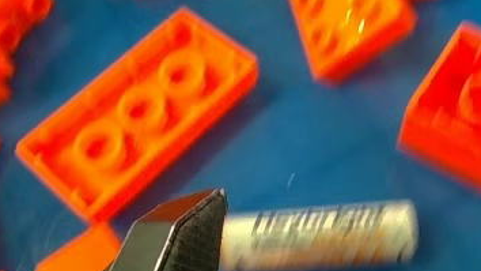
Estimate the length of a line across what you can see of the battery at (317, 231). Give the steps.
Actual size ≈ 1.5 cm
Endpoints: (316, 208), (321, 269)
Size in the image = sqrt((321 - 316)^2 + (269 - 208)^2) = 61 px
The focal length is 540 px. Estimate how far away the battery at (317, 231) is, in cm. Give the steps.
Depth = focal length * actual size / size in the image = 540 * 1.5 / 61 = 13.3 cm
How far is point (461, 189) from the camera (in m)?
0.145
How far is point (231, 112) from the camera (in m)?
0.159
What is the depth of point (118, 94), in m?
0.153
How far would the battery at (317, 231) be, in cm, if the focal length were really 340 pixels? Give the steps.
Depth = focal length * actual size / size in the image = 340 * 1.5 / 61 = 8.4 cm
